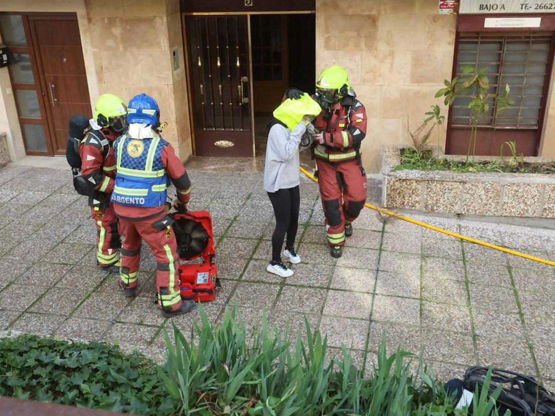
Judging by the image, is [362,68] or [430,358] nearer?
[430,358]

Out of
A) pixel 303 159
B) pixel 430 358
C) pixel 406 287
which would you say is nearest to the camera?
pixel 430 358

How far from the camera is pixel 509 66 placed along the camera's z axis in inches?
288

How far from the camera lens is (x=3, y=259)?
5.83m

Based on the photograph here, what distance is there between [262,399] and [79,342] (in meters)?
1.95

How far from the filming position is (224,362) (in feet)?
10.8

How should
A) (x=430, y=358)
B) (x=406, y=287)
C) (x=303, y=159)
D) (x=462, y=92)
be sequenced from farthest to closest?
(x=303, y=159), (x=462, y=92), (x=406, y=287), (x=430, y=358)

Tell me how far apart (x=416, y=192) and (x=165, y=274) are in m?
3.15

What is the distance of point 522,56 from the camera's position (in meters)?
7.24

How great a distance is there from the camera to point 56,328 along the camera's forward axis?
4.70 m

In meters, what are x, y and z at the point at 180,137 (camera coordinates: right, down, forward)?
(-1.42, -1.03, 8.26)

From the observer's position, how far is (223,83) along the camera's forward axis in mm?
8423

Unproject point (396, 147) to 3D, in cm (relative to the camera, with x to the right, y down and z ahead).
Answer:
(154, -78, 739)

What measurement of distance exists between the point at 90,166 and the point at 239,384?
2691 mm

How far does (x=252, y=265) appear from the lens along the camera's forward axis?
18.5 feet

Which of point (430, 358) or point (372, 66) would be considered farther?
point (372, 66)

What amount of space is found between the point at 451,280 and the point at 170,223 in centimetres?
266

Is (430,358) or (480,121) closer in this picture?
(430,358)

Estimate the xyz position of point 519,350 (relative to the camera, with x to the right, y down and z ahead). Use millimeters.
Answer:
(1854, 1087, 4372)

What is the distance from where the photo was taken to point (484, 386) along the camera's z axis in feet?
9.59

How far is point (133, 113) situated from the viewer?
440 centimetres

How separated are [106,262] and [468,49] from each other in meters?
5.16

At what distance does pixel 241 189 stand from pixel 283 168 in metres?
2.57
